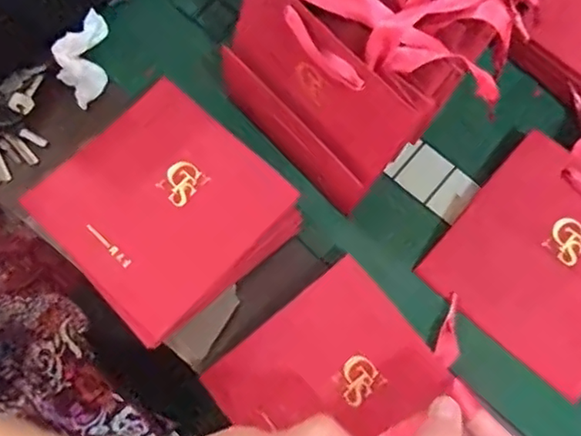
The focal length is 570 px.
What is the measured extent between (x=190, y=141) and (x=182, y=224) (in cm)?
6.2

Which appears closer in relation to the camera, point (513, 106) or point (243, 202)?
point (243, 202)

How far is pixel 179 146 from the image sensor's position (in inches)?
16.15

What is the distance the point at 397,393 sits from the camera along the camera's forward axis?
0.387 meters

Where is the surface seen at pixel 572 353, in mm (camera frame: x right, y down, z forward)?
(196, 94, 395)

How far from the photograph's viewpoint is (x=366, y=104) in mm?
371

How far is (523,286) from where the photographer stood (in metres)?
0.410

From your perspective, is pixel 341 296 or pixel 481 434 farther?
pixel 341 296

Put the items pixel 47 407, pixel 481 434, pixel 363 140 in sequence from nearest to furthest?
pixel 481 434
pixel 363 140
pixel 47 407

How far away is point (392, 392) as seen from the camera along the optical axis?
388mm

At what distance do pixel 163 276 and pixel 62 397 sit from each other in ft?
0.502

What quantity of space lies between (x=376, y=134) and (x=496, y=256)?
0.131 meters

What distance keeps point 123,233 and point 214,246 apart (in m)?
0.064

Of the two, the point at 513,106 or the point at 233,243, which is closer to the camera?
the point at 233,243

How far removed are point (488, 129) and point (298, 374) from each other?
0.903 ft

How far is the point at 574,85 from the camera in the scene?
1.370 feet

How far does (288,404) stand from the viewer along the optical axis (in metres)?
0.392

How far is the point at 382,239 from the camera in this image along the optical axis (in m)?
0.428

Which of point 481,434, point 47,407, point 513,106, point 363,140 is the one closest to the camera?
point 481,434

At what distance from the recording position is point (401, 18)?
12.15 inches

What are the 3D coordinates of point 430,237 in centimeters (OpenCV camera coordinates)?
(10.5, 1.5, 42.8)

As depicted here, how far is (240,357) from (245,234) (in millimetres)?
88

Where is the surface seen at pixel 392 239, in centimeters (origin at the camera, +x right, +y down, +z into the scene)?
(7.7, 1.6, 42.8)
